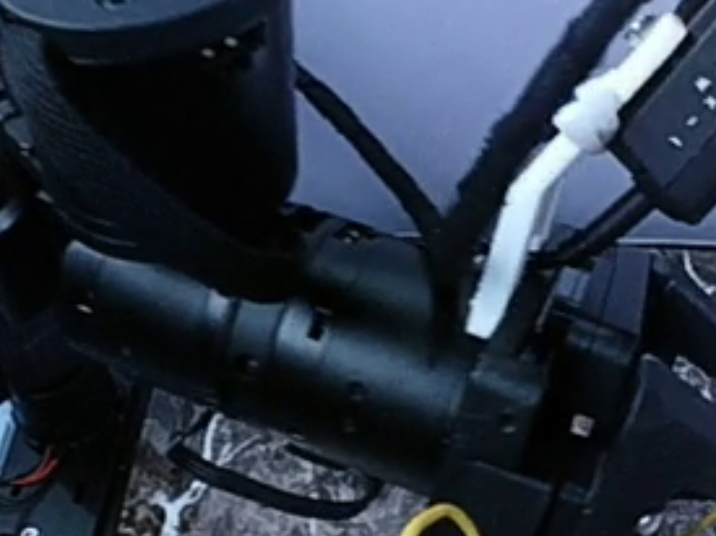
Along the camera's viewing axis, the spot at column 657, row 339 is 21.4 centimeters out.
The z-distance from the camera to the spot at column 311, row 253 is 19.8 centimeters.
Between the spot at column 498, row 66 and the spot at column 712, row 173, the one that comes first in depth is the spot at column 712, row 173.
